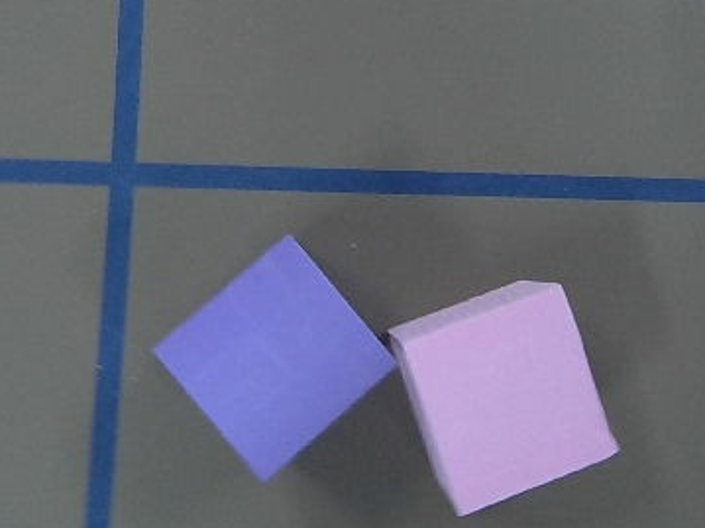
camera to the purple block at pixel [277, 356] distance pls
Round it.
28 cm
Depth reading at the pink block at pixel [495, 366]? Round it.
28 cm
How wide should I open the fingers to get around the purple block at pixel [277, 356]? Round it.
5 cm
